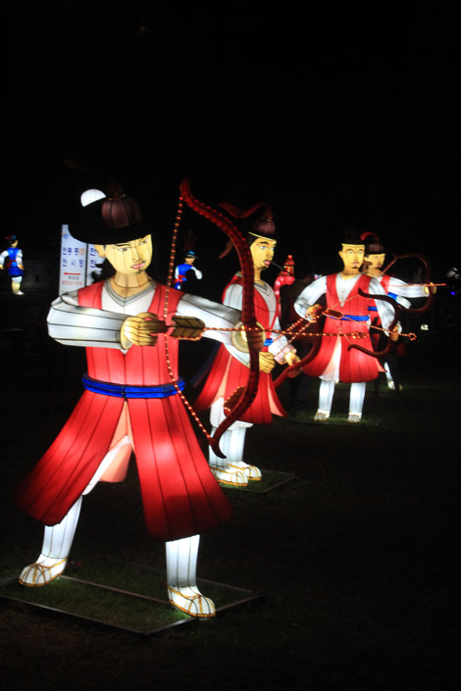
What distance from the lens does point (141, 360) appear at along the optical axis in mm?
3438

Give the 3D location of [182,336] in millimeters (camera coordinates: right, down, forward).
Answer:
(-194, -36, 3270)

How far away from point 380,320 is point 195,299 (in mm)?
5384

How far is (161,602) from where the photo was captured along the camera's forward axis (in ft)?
11.2

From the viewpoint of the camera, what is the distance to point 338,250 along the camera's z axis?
7.67 meters

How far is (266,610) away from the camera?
3.52 metres

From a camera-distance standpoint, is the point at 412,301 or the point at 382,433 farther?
the point at 412,301

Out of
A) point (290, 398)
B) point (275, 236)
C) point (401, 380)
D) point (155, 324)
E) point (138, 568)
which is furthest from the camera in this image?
point (401, 380)

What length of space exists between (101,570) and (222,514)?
86 centimetres

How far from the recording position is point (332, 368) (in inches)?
307

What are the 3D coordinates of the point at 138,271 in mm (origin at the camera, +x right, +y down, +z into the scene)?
(-403, -327, 3523)

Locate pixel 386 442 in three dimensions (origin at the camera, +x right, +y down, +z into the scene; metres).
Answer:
(1.39, 0.86, 7.12)

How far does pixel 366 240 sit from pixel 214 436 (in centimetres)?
582

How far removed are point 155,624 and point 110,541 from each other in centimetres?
113

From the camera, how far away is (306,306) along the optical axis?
738 centimetres

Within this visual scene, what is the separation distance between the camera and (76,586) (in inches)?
144

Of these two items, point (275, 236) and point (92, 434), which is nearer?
point (92, 434)

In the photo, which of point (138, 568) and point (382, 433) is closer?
point (138, 568)

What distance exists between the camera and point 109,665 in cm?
298

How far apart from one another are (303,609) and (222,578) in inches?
19.0

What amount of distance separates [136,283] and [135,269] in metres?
0.07

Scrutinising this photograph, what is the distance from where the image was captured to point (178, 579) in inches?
133

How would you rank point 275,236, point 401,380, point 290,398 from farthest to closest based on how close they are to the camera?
1. point 401,380
2. point 290,398
3. point 275,236
